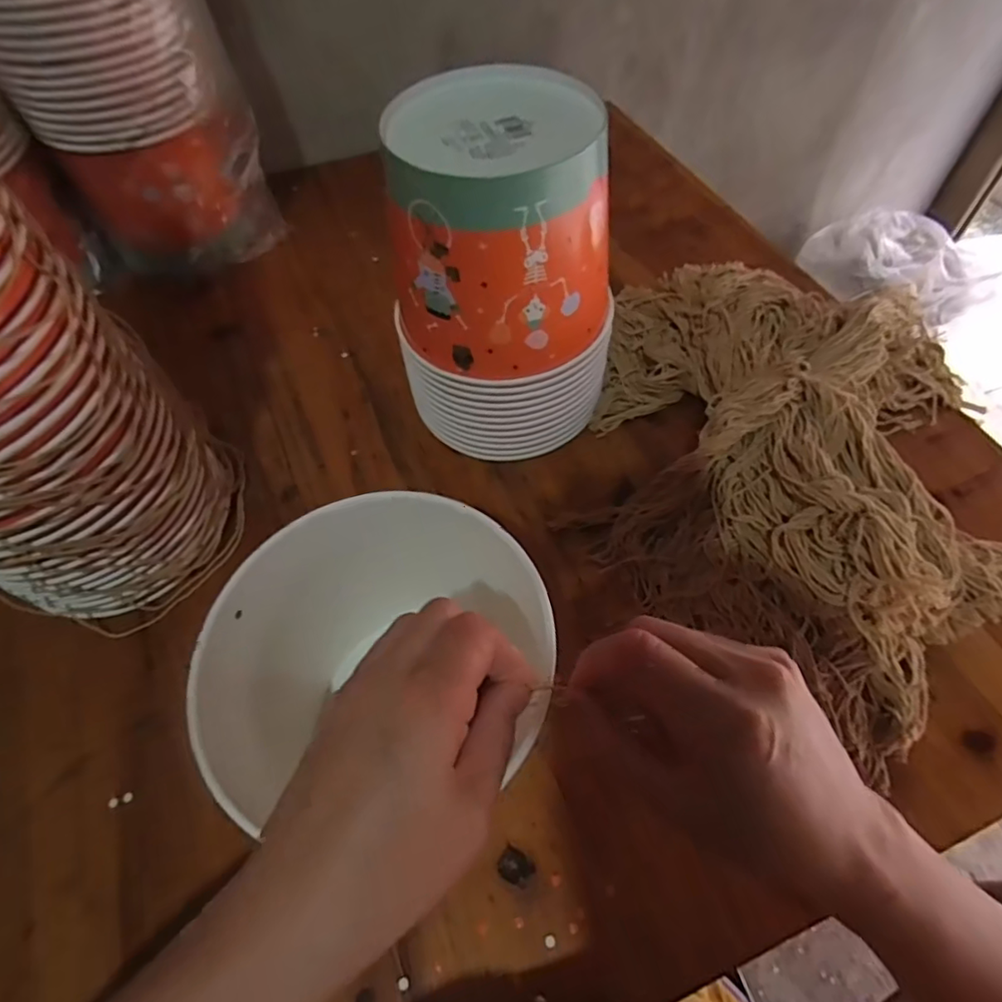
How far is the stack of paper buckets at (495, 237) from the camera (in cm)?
42.2
